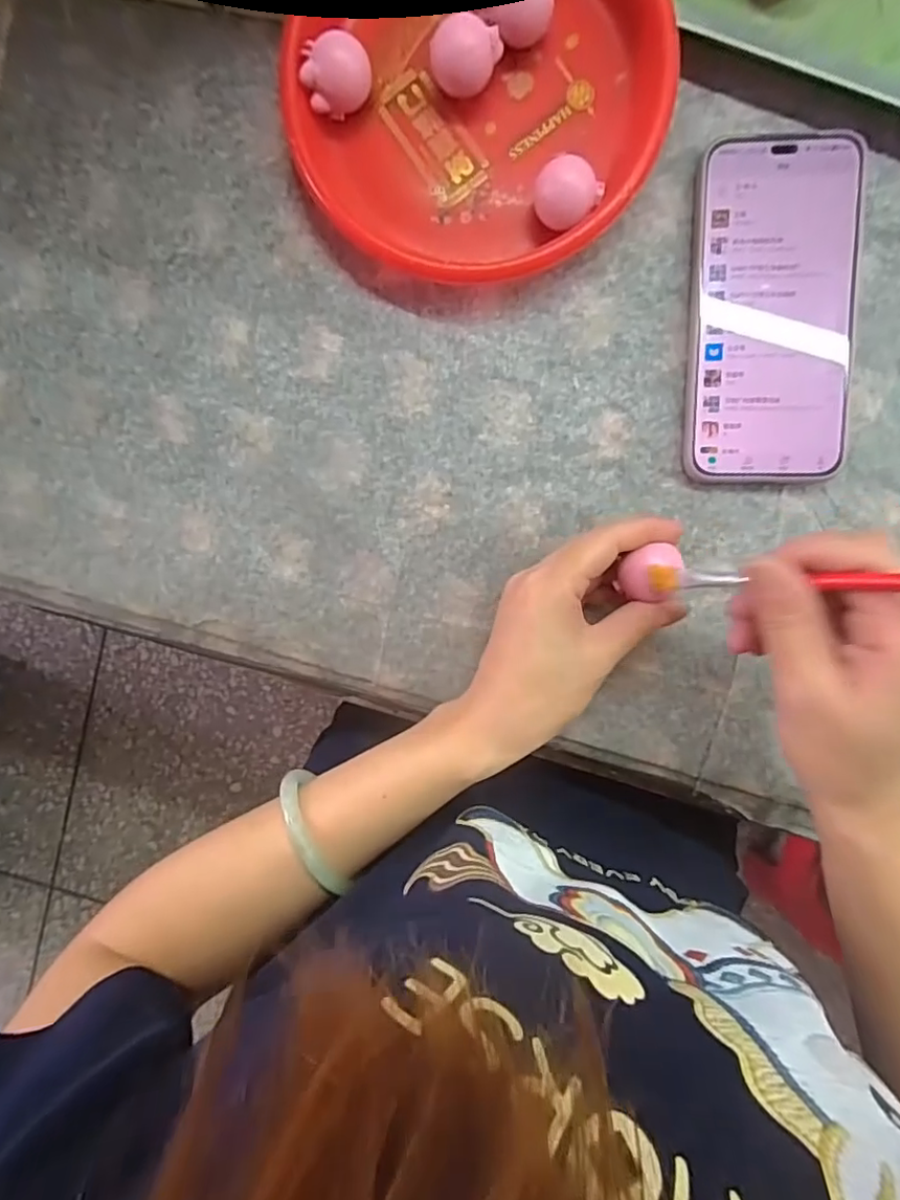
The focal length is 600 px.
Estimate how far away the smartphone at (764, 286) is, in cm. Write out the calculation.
Edge pixels: (782, 134), (766, 483)
Physical size across the line of sight ≈ 17.2 cm
Size in the image = √((782 − 766)² + (483 − 134)²) = 349 px
Distance from the camera = focal length × physical size / size in the image = 600 × 17.2 / 349 = 29.6 cm
